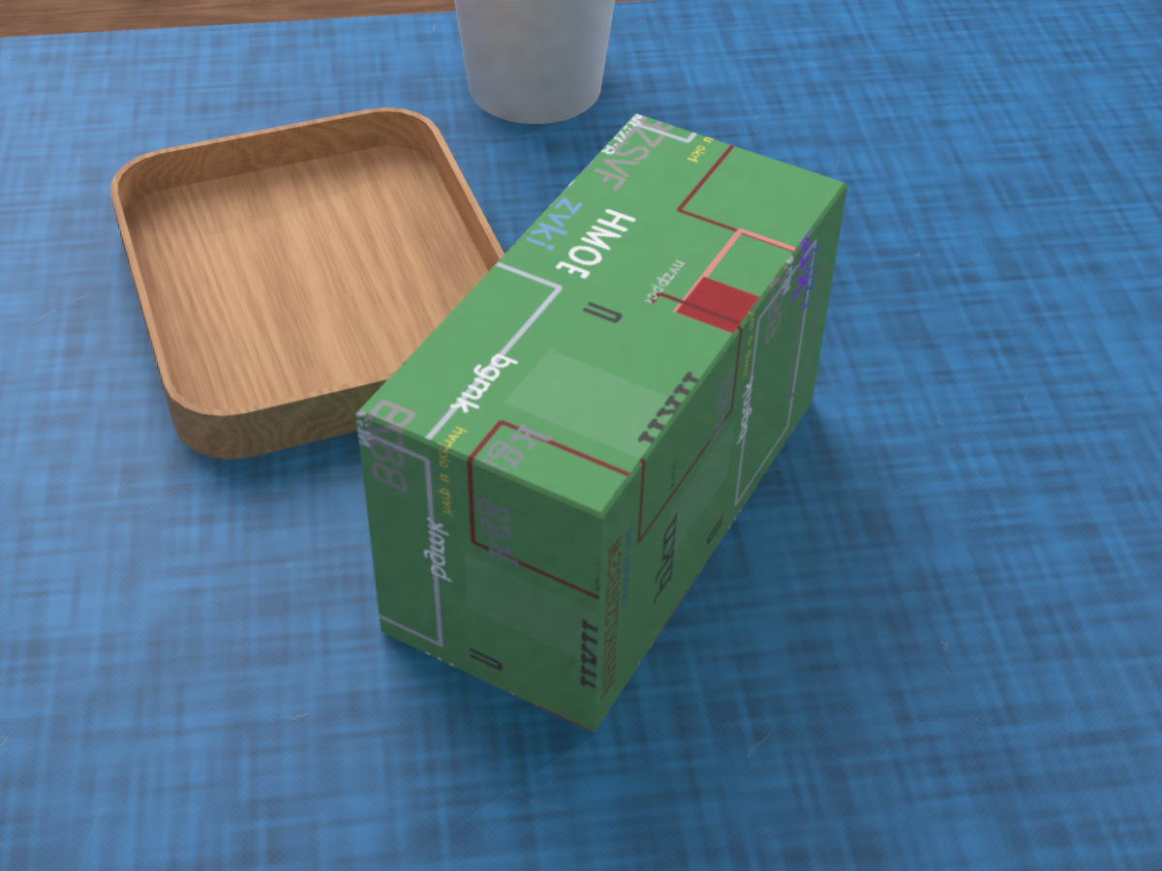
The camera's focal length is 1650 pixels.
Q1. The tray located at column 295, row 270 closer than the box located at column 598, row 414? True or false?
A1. False

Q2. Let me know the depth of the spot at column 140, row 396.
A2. 0.464 metres

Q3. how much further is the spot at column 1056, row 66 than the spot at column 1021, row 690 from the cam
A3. 0.190 metres

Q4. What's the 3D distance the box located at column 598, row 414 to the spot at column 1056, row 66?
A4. 0.315 metres

